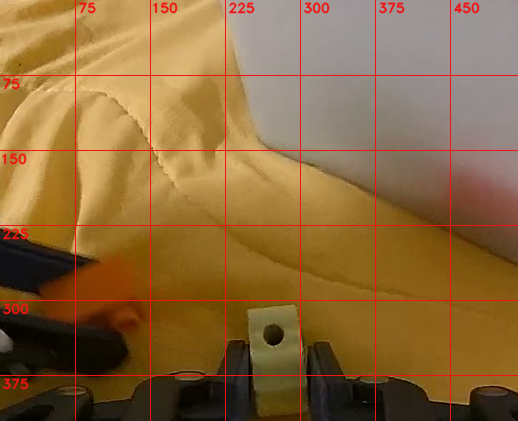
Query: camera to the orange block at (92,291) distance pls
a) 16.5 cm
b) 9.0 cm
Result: a
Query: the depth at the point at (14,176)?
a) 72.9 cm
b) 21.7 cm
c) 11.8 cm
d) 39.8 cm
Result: b
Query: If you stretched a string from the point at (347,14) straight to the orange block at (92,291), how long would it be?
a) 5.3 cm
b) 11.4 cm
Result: b
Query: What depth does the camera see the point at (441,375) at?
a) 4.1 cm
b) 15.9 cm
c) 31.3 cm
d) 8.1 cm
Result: b
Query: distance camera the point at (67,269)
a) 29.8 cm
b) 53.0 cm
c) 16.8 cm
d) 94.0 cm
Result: c
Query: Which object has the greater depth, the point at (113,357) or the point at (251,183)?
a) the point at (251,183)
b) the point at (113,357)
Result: a
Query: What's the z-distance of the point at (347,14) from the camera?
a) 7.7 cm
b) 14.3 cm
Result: b
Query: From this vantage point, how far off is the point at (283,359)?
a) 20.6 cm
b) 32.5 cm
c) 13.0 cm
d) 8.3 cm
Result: c
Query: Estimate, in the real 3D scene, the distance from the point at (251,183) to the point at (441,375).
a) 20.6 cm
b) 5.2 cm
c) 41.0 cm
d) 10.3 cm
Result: d
